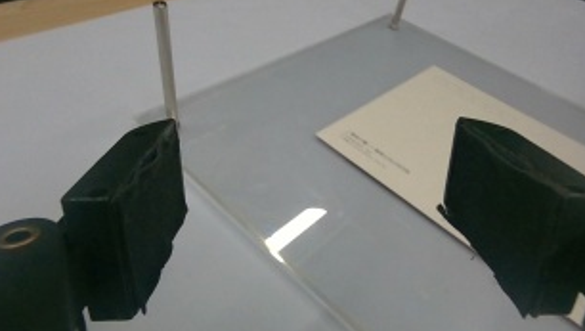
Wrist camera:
1. What depth does the camera see pixel x=324, y=286 at?
(A) 57.2 centimeters
(B) 16.8 centimeters
(C) 25.3 centimeters
(D) 38.0 centimeters
(B)
2. camera to pixel x=27, y=268 distance pls
(A) 6.3 centimeters
(B) 3.0 centimeters
(C) 13.0 centimeters
(D) 1.5 centimeters
(A)
3. Please tell me the depth of pixel x=392, y=312 as seen from the camera.
(A) 28.6 centimeters
(B) 16.3 centimeters
(B)
4. Would pixel x=287, y=35 be farther from the viewpoint than pixel x=150, y=131?
(A) Yes
(B) No
(A)
5. Calculate the distance from pixel x=150, y=131 to pixel x=392, y=312.
(A) 20.9 centimeters
(B) 11.9 centimeters
(C) 6.8 centimeters
(B)
